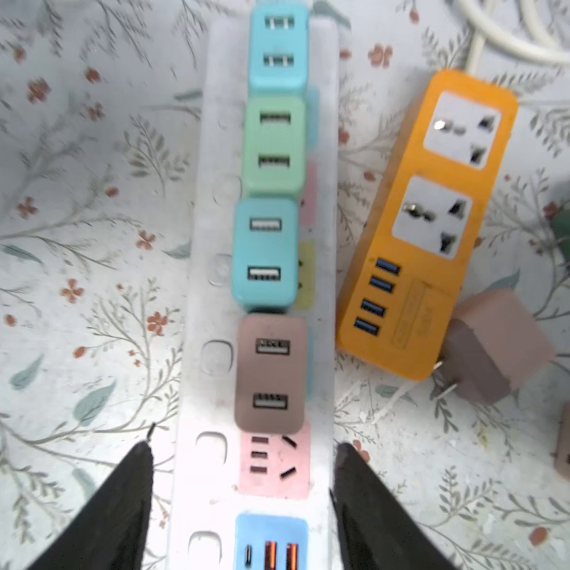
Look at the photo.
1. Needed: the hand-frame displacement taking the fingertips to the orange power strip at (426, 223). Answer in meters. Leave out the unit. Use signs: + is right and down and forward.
[+0.094, -0.038, +0.101]
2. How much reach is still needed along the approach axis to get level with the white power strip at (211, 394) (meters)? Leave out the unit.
0.057
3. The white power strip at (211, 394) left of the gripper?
Yep.
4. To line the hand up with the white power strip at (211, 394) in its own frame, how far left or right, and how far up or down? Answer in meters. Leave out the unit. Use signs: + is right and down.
[-0.019, +0.032]
